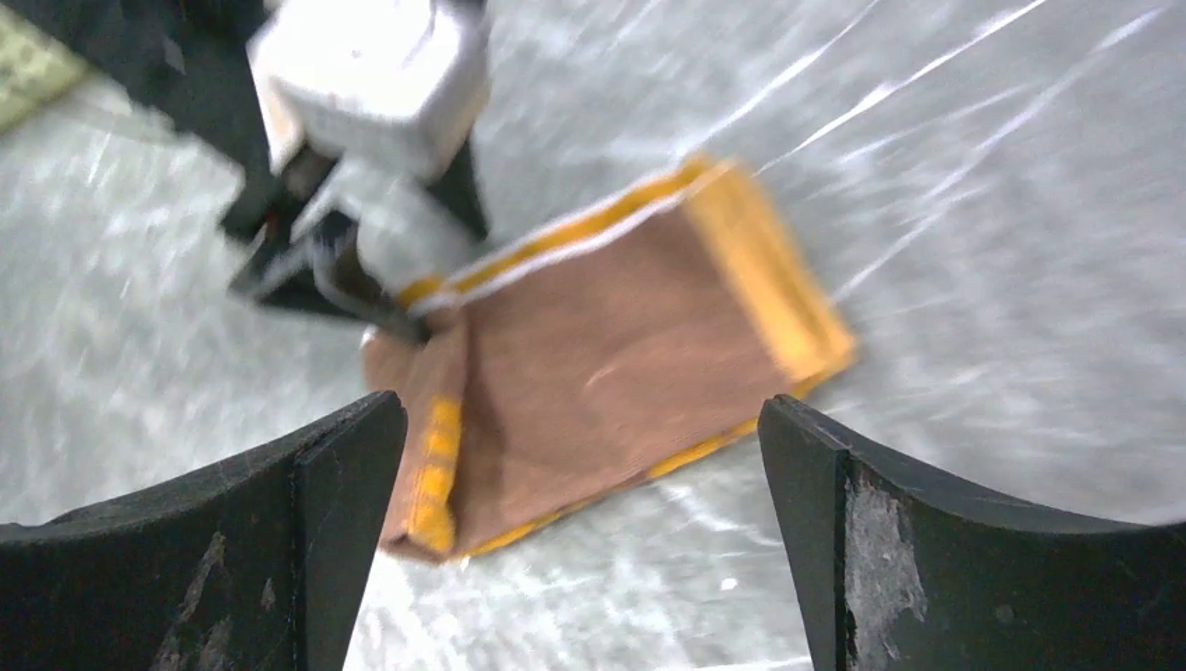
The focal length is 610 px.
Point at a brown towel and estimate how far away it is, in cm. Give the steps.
Position in the image: (624, 332)
Edge pixels: (526, 238), (636, 484)
Span in pixels = sqrt((636 - 526)^2 + (484 - 238)^2) = 269 px
Actual span: about 13.4 cm
Depth = focal length * actual span / span in pixels = 610 * 13.4 / 269 = 30.4 cm
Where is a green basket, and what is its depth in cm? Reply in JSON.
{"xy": [42, 69], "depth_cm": 39.7}
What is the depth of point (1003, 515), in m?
0.071
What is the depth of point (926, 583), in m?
0.072
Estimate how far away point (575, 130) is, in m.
0.339
